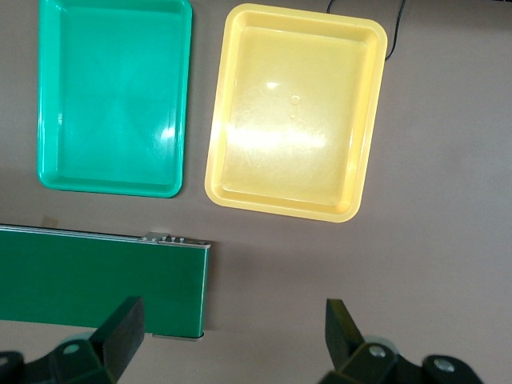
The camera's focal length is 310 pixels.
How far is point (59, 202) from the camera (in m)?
0.56
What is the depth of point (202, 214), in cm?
55.5
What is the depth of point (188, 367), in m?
0.58
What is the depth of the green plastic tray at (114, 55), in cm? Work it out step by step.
Actual span ≈ 25.0 cm
Edges: (39, 97), (185, 98)
Span in the image = sqrt((185 - 39)^2 + (98 - 97)^2) = 146 px
Depth = focal length * actual span / span in the image = 310 * 25.0 / 146 = 53.1 cm
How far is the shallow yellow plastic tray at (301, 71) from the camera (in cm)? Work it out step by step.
Actual span ≈ 26.1 cm
Edges: (216, 101), (372, 124)
Span in the image = sqrt((372 - 216)^2 + (124 - 101)^2) = 158 px
Depth = focal length * actual span / span in the image = 310 * 26.1 / 158 = 51.2 cm
